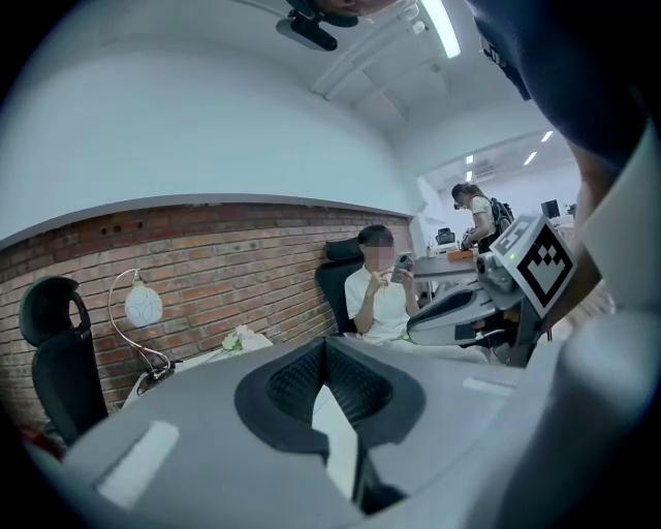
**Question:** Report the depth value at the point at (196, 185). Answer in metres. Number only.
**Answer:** 0.510

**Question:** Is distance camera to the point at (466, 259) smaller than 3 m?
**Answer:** yep

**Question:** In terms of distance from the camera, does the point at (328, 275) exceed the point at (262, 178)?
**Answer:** yep

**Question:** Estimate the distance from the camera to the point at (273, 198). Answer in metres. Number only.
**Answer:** 0.801

